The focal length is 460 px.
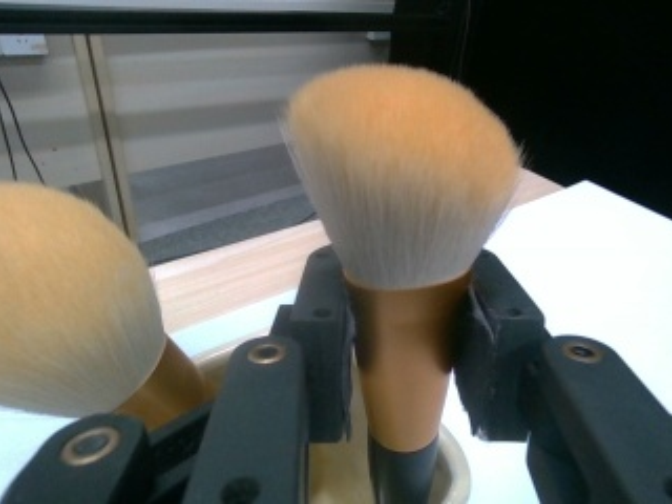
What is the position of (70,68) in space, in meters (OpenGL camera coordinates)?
(-0.636, 0.441, -1.114)

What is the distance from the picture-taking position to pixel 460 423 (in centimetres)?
25.9

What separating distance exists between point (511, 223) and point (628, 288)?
0.122m

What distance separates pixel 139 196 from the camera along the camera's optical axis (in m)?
1.421

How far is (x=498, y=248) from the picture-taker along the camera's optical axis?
417 mm

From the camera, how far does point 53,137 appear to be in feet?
3.826

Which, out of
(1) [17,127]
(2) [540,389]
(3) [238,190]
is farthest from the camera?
(3) [238,190]

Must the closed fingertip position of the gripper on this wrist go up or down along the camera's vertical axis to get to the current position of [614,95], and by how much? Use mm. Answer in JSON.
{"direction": "up", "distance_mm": 380}

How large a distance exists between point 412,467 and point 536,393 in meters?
0.047

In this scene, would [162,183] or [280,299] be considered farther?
[162,183]

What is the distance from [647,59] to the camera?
975 millimetres

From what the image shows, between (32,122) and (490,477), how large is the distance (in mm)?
1274

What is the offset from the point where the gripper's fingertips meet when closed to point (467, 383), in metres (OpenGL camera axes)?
(0.011, -0.018, 0.027)

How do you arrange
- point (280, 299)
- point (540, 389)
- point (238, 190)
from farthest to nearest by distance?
1. point (238, 190)
2. point (280, 299)
3. point (540, 389)

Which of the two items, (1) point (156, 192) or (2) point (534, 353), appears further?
(1) point (156, 192)

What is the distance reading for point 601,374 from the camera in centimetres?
6.3

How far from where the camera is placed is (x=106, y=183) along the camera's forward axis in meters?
1.310

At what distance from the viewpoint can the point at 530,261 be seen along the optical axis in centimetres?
40.5

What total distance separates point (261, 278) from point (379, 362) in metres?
0.298

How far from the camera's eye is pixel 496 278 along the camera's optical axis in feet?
0.287

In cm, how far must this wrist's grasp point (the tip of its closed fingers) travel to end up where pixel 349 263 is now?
3.3

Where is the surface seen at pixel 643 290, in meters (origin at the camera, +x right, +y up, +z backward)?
(0.268, -0.034, -0.384)

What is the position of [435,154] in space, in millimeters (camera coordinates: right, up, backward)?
(15, 14, -66)

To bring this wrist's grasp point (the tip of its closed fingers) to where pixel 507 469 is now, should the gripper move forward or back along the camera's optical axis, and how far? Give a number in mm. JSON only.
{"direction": "forward", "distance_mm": 125}

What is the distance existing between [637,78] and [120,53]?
4.111 feet

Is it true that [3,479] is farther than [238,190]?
No

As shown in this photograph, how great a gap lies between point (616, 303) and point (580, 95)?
94.7cm
